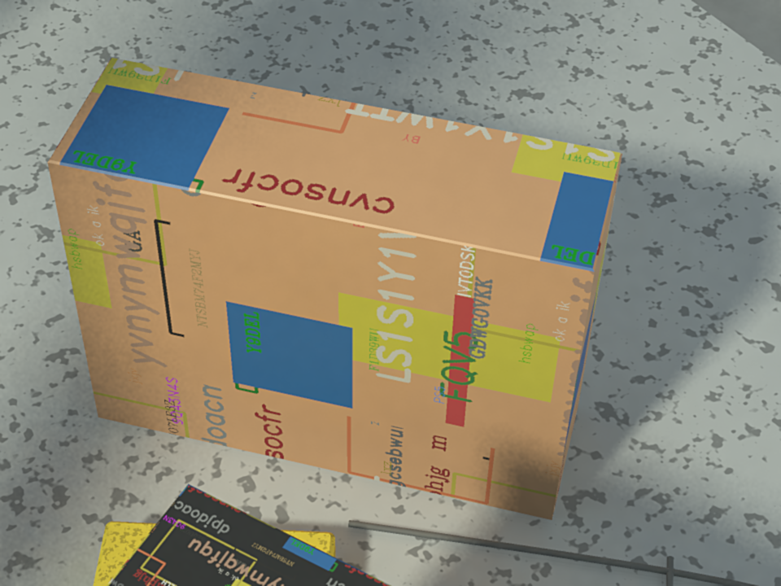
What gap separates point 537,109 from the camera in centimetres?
88.6

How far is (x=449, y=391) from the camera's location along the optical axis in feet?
2.123

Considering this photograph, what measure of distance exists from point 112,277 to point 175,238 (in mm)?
45

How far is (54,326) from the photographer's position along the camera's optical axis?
2.520ft

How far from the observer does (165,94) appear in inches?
25.01

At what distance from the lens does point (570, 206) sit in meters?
0.596

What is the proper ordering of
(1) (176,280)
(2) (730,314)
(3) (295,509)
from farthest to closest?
(2) (730,314) → (3) (295,509) → (1) (176,280)

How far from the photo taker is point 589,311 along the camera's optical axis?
611mm

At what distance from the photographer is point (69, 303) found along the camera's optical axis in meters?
0.779

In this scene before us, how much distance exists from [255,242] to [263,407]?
4.19 inches

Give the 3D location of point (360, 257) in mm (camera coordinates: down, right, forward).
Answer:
(-14, -12, 601)

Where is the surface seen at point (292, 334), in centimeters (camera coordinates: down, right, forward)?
(1.8, -4.1, 64.7)

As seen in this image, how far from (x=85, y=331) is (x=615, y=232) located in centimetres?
29.4

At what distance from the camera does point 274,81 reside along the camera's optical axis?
89.8 centimetres

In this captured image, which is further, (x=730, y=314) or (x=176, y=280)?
(x=730, y=314)

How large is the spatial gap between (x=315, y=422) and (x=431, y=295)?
11.1 cm

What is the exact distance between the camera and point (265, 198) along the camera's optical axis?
23.43 inches

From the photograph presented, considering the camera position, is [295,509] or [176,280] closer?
[176,280]

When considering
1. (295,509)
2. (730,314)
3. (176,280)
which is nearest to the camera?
(176,280)

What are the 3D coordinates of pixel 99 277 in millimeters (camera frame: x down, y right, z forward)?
(-7, -123, 652)

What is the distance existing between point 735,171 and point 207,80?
1.122 ft

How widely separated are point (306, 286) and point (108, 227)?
84 mm
